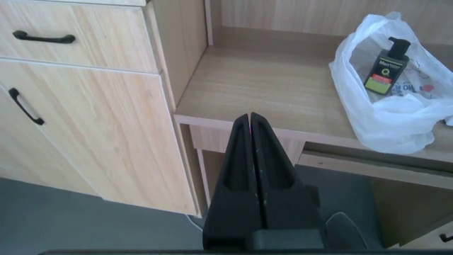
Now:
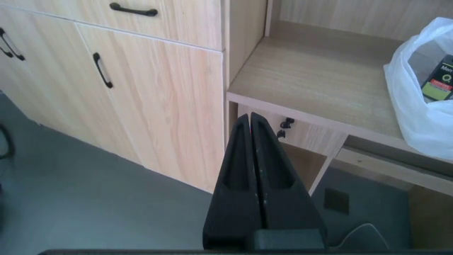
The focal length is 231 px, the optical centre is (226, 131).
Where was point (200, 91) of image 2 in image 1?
[145, 117]
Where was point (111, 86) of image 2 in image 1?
[42, 122]
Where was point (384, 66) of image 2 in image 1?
[329, 64]
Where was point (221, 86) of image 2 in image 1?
[167, 109]
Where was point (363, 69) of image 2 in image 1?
[310, 69]
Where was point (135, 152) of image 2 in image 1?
[89, 186]
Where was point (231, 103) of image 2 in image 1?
[181, 125]
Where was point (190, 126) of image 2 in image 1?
[142, 153]
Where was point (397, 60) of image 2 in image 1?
[339, 60]
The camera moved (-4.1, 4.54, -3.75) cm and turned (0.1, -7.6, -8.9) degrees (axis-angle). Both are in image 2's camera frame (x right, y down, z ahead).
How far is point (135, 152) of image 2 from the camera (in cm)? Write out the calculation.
Same point in image 1: (89, 186)
Lens distortion: small
Corrected for the turn = (89, 186) rotated by (-0.1, 7.6, 8.9) degrees = (121, 165)
Parallax in x = 121 − 135 = -14 px
Pixels from centre = 121 − 226 = -105 px
Depth = (focal length × move right − pixels from centre × move ahead) / parallax = (231 × (-4.1) − (-105) × (-3.75)) / (-14) = (-947.1 − 393.75) / (-14) = -1340.85 / (-14) = 95.8 cm
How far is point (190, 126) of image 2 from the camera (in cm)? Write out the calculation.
Same point in image 1: (142, 153)
Lens distortion: small
Corrected for the turn = (142, 153) rotated by (-0.1, 7.6, 8.9) degrees = (173, 142)
Parallax in x = 173 − 190 = -17 px
Pixels from centre = 173 − 226 = -53 px
Depth = (focal length × move right − pixels from centre × move ahead) / parallax = (231 × (-4.1) − (-53) × (-3.75)) / (-17) = (-947.1 − 198.75) / (-17) = -1145.85 / (-17) = 67.4 cm
